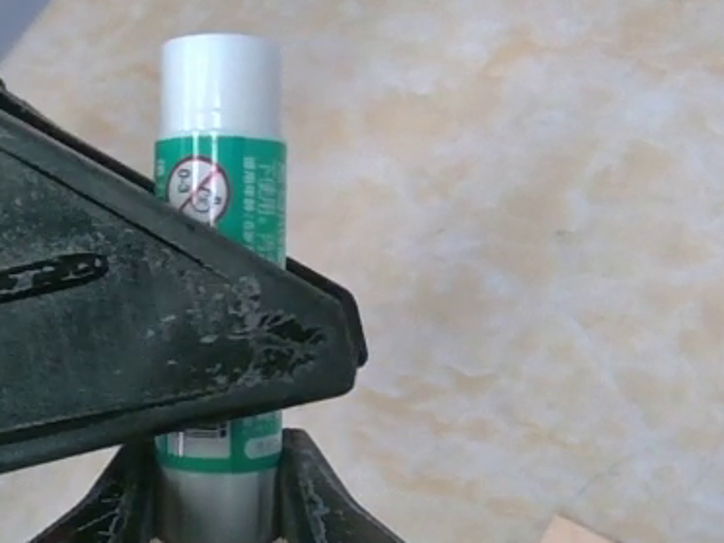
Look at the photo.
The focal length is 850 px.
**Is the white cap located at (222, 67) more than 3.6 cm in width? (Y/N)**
N

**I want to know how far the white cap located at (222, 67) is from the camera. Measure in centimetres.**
12

